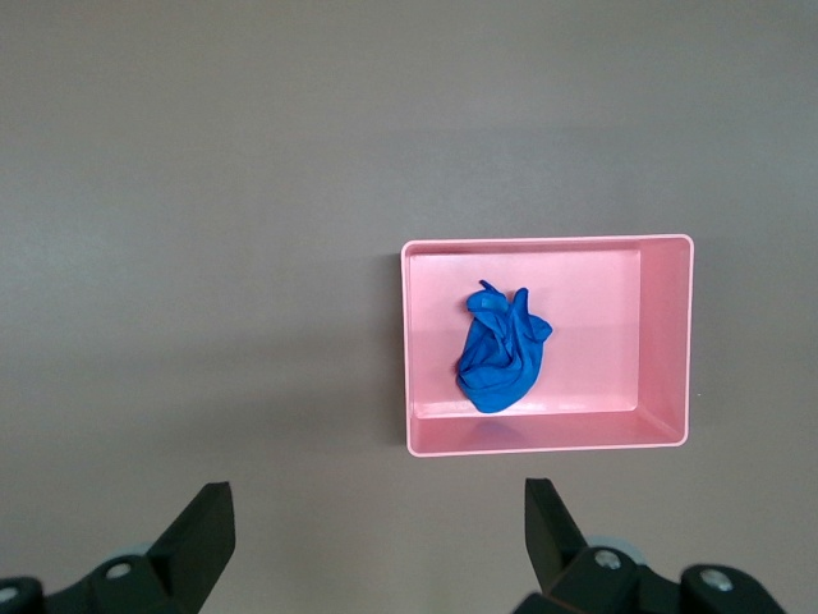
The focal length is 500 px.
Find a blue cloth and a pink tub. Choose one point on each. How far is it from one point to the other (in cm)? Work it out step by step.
Blue cloth: pixel (499, 367), depth ≈ 60.8 cm
Pink tub: pixel (615, 294), depth ≈ 64.0 cm
Offset in the image plane ≈ 18.1 cm
Depth offset = 64.0 − 60.8 = 3.2 cm
Total distance = √(offset in the image plane² + depth offset²) = √(18.1² + 3.2²) = 18.4 cm
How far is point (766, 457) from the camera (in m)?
0.668
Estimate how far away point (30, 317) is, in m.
0.626
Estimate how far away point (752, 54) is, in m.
0.611
